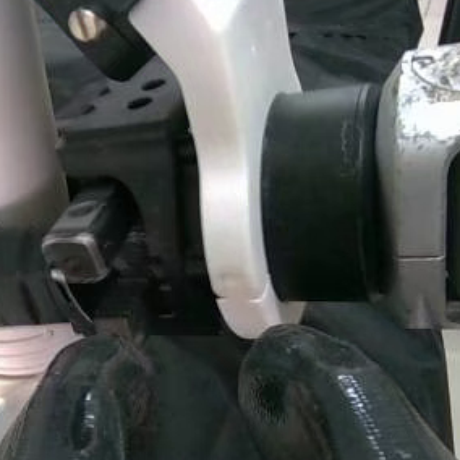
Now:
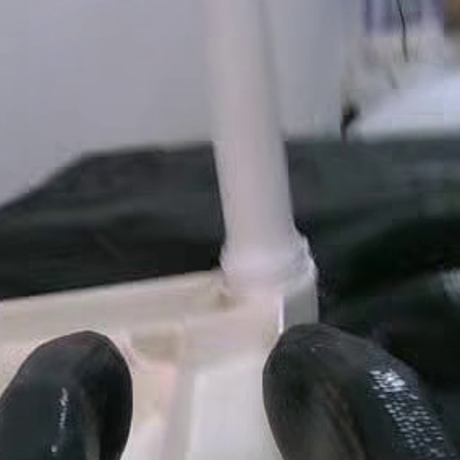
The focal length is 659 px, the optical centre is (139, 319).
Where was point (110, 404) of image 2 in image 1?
on the gripper
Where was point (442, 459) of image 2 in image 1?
on the gripper
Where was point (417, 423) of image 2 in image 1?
on the gripper
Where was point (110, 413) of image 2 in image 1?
on the gripper
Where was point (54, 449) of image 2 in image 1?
on the gripper
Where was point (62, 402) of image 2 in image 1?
on the gripper
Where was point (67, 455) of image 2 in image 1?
on the gripper
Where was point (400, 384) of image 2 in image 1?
on the gripper
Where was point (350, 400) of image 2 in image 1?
on the gripper
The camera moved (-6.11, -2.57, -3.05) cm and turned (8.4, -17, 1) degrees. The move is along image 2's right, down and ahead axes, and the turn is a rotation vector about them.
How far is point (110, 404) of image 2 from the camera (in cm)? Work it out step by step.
In image 1: it moves with the camera, so can't triangulate
Depth ≈ 8.3 cm
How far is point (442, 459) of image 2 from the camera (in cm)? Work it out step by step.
In image 1: it moves with the camera, so can't triangulate
Depth ≈ 6.2 cm
